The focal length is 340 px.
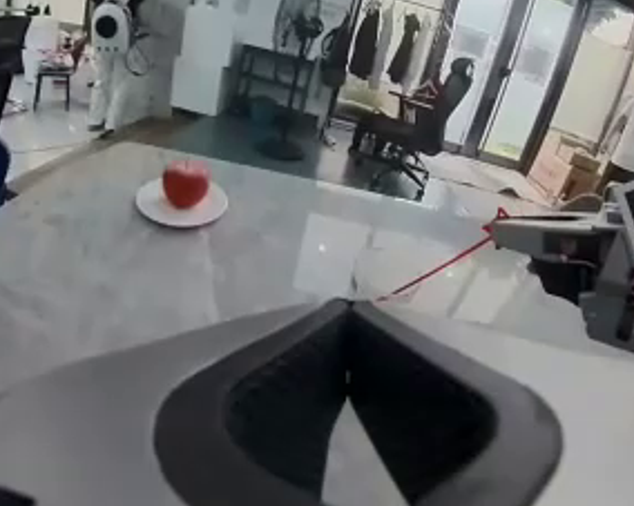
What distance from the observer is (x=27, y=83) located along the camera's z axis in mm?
2654

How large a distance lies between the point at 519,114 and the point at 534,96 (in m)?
0.28

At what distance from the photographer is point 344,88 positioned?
3.22 metres

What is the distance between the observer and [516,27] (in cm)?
262.6

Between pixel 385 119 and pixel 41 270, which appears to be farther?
pixel 385 119

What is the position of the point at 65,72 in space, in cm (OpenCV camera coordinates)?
(-246.7, -153.1, 253.7)

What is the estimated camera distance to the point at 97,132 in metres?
2.49

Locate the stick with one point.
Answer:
(427,268)

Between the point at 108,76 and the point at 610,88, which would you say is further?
the point at 610,88

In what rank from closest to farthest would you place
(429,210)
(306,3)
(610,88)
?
1. (429,210)
2. (306,3)
3. (610,88)

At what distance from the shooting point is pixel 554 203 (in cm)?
296.6

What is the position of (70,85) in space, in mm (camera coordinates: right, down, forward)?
(-2705, -1583, 2909)

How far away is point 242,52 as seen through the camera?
2.75 metres

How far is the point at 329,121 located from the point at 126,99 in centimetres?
194.1

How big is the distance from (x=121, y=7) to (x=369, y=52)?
7.004 ft

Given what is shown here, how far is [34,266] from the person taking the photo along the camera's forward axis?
0.38 metres

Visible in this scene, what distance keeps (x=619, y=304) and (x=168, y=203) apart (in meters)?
0.60

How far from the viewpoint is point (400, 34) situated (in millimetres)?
2631
